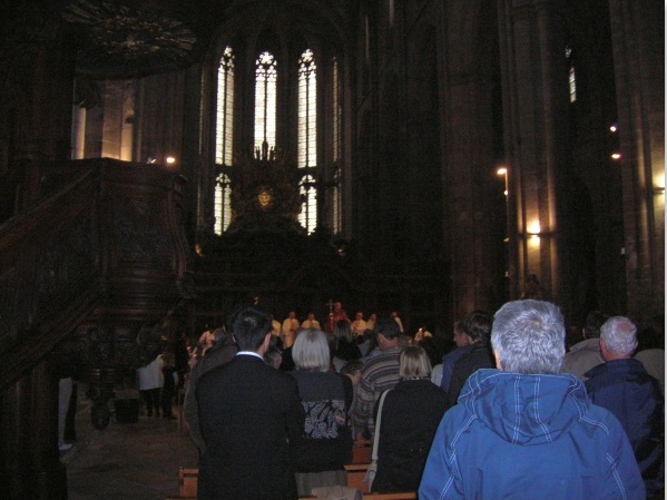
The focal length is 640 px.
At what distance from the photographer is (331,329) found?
15847 mm

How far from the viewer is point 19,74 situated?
197 inches

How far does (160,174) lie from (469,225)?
49.6ft

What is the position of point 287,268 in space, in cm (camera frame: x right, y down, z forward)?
(-145, 60, 2024)

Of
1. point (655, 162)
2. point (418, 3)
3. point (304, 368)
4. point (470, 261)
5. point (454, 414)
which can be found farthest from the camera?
point (418, 3)

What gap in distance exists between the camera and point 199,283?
19.5 meters

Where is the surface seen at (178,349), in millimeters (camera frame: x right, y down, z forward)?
(-2885, 1847, 11887)

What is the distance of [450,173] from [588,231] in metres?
5.47

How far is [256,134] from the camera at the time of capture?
38714 mm

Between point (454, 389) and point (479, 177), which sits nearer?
point (454, 389)

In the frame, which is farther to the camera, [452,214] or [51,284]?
[452,214]

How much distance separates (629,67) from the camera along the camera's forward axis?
36.8 feet

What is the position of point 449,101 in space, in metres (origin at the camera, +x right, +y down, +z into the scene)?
(3.46, -4.42, 19.07)

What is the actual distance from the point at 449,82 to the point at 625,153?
28.6ft

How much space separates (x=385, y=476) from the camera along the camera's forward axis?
131 inches

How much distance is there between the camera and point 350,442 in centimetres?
359

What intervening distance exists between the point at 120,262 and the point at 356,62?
3108 centimetres

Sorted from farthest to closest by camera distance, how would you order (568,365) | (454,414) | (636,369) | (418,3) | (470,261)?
(418,3)
(470,261)
(568,365)
(636,369)
(454,414)

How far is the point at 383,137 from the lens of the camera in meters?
26.9

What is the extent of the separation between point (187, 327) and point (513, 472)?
1854 cm

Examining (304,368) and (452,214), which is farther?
(452,214)

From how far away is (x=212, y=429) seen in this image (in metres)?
2.54

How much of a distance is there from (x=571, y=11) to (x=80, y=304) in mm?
17656
